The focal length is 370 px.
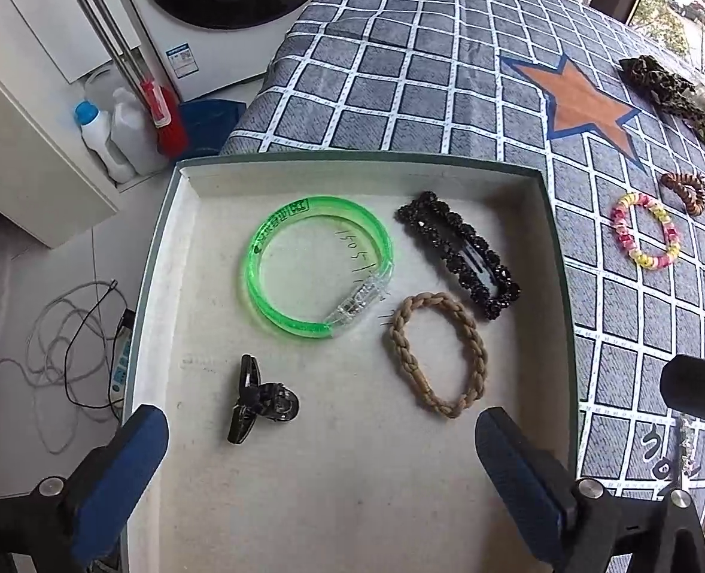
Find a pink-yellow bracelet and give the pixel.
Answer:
[646, 232]

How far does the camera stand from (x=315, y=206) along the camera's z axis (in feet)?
0.662

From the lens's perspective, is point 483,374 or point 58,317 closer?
point 483,374

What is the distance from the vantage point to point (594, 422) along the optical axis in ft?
0.567

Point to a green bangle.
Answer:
(319, 274)

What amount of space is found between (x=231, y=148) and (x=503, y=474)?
24.1 cm

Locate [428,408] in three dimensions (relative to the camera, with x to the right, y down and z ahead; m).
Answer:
(0.038, 0.060, 0.174)

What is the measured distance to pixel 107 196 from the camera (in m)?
0.825

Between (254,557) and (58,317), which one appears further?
(58,317)

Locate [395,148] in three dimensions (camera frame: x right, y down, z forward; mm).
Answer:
(30, -93, 237)

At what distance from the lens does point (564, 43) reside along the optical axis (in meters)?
0.300

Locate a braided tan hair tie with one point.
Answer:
(439, 355)

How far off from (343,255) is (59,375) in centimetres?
94.1

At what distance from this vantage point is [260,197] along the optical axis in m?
0.216

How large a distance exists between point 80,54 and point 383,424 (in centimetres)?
110.1

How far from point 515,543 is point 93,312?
38.68 inches

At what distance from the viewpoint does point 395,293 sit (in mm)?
194

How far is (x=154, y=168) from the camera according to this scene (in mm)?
903

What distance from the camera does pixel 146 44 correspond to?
72.8 cm

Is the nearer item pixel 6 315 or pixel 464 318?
pixel 464 318

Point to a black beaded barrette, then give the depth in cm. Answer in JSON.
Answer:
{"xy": [460, 253], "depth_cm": 19.6}

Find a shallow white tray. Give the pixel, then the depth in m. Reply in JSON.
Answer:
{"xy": [376, 552], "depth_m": 0.149}
